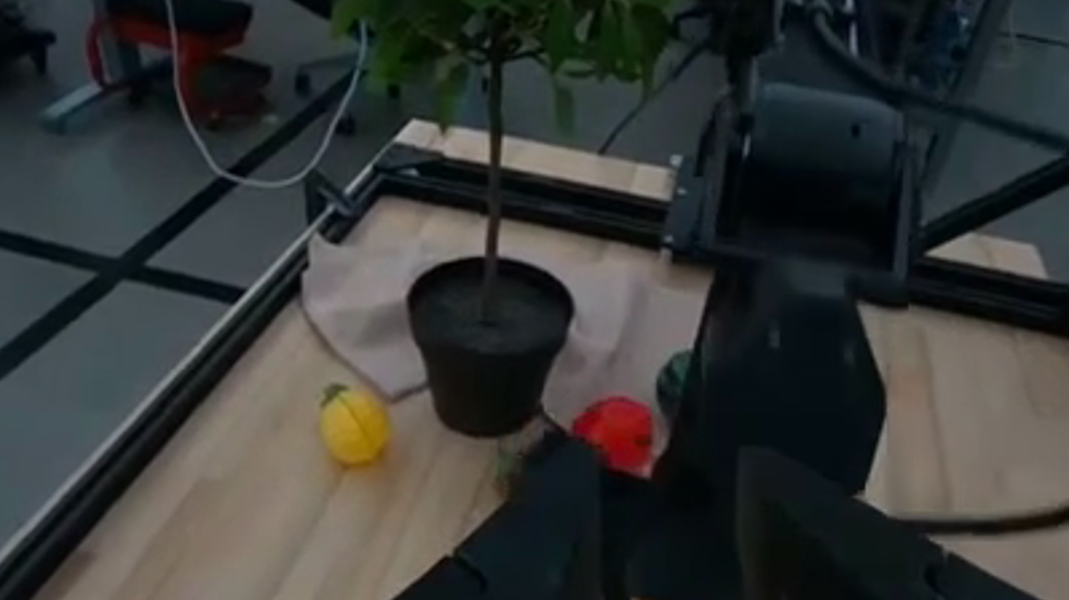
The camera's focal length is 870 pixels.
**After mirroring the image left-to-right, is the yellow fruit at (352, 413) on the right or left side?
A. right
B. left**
A

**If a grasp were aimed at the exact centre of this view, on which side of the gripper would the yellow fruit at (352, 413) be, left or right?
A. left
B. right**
A

